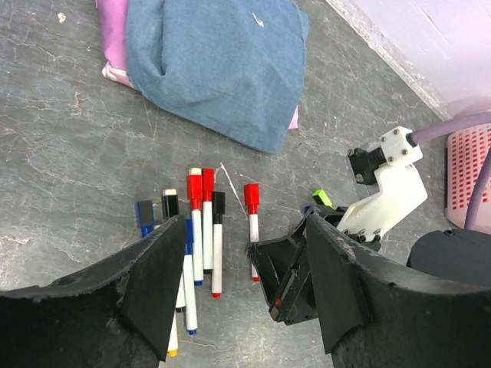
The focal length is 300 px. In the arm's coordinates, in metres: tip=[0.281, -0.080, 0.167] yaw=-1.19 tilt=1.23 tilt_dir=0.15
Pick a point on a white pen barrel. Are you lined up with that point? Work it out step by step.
White pen barrel: pixel (207, 205)
Spot straight below the gripper: (156, 244)
Gap right in the picture: about 0.044 m
Gap up in the picture: about 0.040 m
Picture right, in the arm's axes = (cos(yaw), sin(yaw)) = (cos(-1.19), sin(-1.19)) = (0.372, -0.928)
Picture up, in the arm's axes = (-sin(yaw), cos(yaw)) = (0.928, 0.372)
Move = gap right * picture right + gap up * picture up = 0.044 * (0.372, -0.928) + 0.040 * (0.928, 0.372) = (0.053, -0.026) m
Goal = tip + move = (0.281, -0.080) + (0.053, -0.026) = (0.334, -0.106) m
Distance to move = sqrt(0.053^2 + (-0.026)^2) = 0.059 m
Lined up (within 0.02 m)? 0.059 >= 0.02, so no
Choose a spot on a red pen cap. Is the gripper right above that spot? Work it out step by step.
Red pen cap: pixel (251, 189)
Spot straight below the gripper: (156, 244)
Gap right in the picture: about 0.094 m
Gap up in the picture: about 0.062 m
Picture right, in the arm's axes = (cos(yaw), sin(yaw)) = (cos(-1.19), sin(-1.19)) = (0.372, -0.928)
Picture up, in the arm's axes = (-sin(yaw), cos(yaw)) = (0.928, 0.372)
Move = gap right * picture right + gap up * picture up = 0.094 * (0.372, -0.928) + 0.062 * (0.928, 0.372) = (0.093, -0.064) m
Goal = tip + move = (0.281, -0.080) + (0.093, -0.064) = (0.374, -0.144) m
Distance to move = sqrt(0.093^2 + (-0.064)^2) = 0.113 m
Lined up (within 0.02 m)? 0.113 >= 0.02, so no
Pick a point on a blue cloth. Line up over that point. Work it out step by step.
Blue cloth: pixel (224, 72)
Spot straight below the gripper: (156, 244)
Gap right in the picture: about 0.036 m
Gap up in the picture: about 0.163 m
Picture right, in the arm's axes = (cos(yaw), sin(yaw)) = (cos(-1.19), sin(-1.19)) = (0.372, -0.928)
Picture up, in the arm's axes = (-sin(yaw), cos(yaw)) = (0.928, 0.372)
Move = gap right * picture right + gap up * picture up = 0.036 * (0.372, -0.928) + 0.163 * (0.928, 0.372) = (0.165, 0.027) m
Goal = tip + move = (0.281, -0.080) + (0.165, 0.027) = (0.446, -0.053) m
Distance to move = sqrt(0.165^2 + 0.027^2) = 0.167 m
Already lined up (within 0.02 m)? 0.167 >= 0.02, so no
